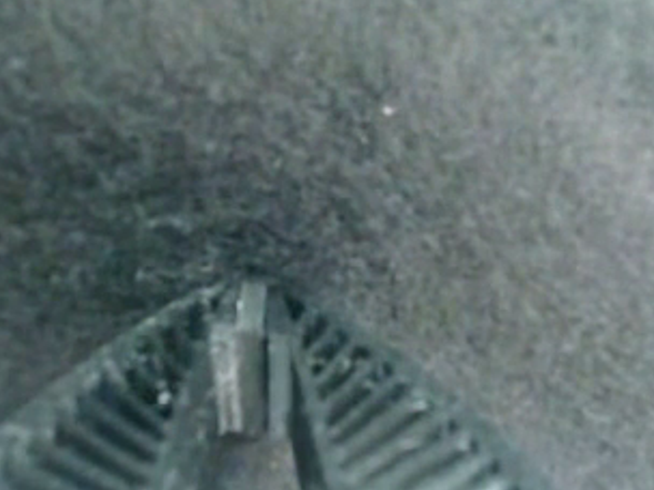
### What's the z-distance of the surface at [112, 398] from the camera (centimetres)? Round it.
Approx. 11 cm

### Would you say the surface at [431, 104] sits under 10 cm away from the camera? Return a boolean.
False

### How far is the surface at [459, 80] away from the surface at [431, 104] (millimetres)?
Approx. 6 mm

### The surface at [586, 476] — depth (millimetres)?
Approx. 164 mm

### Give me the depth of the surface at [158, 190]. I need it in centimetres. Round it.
Approx. 14 cm

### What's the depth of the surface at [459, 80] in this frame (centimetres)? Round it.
Approx. 15 cm

